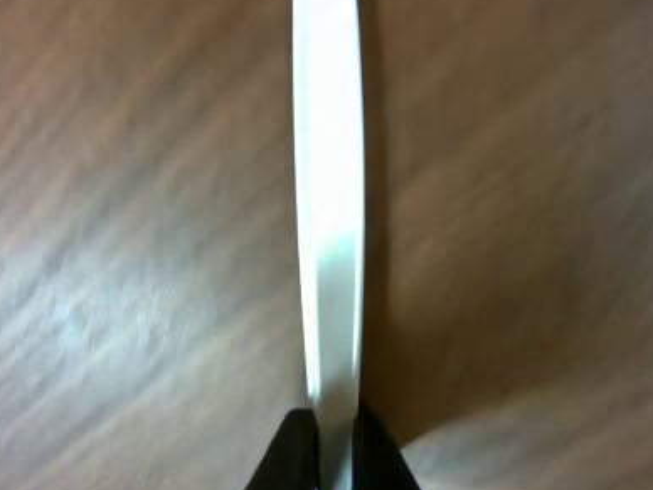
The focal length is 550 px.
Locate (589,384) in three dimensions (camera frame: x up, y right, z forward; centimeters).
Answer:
(-2.2, 4.1, 8.4)

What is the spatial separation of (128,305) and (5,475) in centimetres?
5.8

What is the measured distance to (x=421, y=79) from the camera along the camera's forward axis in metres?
0.07

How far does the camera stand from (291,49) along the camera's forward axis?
77mm

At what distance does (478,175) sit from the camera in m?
0.08

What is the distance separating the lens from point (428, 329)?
87 mm

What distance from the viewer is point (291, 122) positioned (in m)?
0.08

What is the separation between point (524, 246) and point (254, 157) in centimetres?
4.3

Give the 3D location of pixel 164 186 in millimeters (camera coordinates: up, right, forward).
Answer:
(10, -27, 91)

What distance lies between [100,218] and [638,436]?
96 mm

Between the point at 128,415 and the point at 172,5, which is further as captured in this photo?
the point at 128,415

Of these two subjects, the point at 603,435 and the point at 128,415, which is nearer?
the point at 603,435

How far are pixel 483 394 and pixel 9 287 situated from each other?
89 millimetres

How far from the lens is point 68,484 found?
0.387 feet

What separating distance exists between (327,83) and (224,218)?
28 mm

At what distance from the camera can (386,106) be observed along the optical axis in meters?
0.08

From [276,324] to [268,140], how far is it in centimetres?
3.1

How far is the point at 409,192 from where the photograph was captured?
0.08 metres

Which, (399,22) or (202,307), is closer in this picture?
(399,22)

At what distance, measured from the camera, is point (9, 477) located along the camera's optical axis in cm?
12.2

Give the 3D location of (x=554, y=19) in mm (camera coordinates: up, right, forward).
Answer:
(29, 30, 70)
